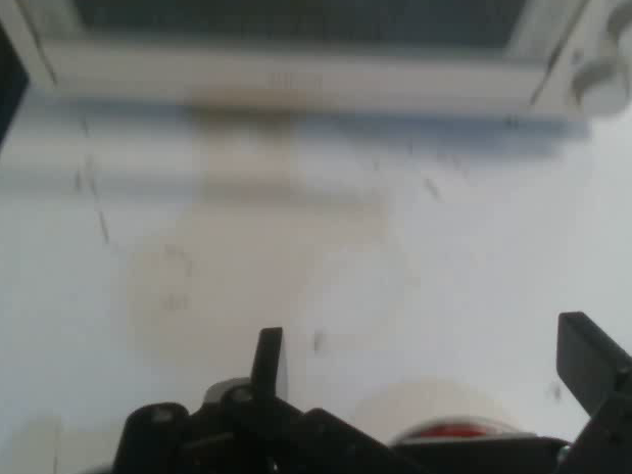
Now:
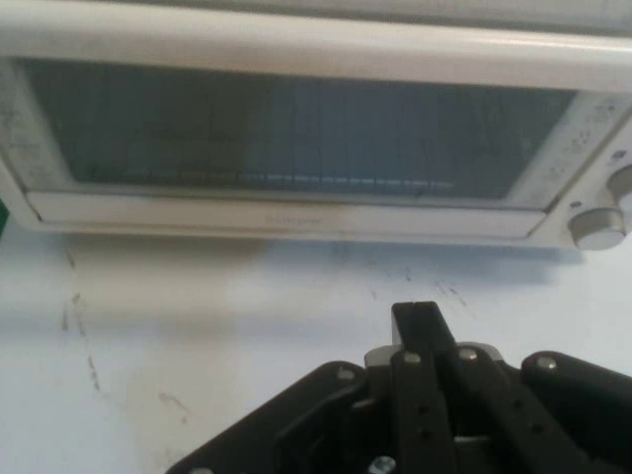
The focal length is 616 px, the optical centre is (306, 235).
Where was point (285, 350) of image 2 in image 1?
[289, 212]
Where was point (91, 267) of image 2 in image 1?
[104, 134]
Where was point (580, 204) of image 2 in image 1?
[582, 53]
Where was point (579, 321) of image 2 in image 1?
[585, 191]
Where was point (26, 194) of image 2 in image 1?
[38, 42]
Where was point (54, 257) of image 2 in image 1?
[69, 125]
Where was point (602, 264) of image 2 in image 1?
[612, 140]
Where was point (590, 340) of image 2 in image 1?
[596, 208]
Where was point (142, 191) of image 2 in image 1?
[148, 41]
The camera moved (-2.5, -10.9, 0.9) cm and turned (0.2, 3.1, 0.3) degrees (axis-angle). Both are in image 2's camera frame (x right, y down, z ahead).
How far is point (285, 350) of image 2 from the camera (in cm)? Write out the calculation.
In image 1: (289, 212)
Lens distortion: small
Corrected for the turn = (289, 212) rotated by (-0.2, -3.1, -0.3) degrees = (255, 214)
Shift in y = 214 - 350 = -136 px
Pixels from centre = 214 - 235 = -21 px
Depth = (focal length × move down - pixels from centre × move ahead) / shift = (616 × (-10.9) - (-21) × 0.9) / (-136) = (-6714.4 - (-18.9)) / (-136) = -6695.5 / (-136) = 49.2 cm
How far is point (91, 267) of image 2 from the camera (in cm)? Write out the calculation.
In image 1: (104, 134)
Lens distortion: small
Corrected for the turn = (104, 134) rotated by (-0.2, -3.1, -0.3) degrees = (66, 135)
Shift in y = 135 - 267 = -132 px
Pixels from centre = 135 - 235 = -100 px
Depth = (focal length × move down - pixels from centre × move ahead) / shift = (616 × (-10.9) - (-100) × 0.9) / (-132) = (-6714.4 - (-90)) / (-132) = -6624.4 / (-132) = 50.2 cm
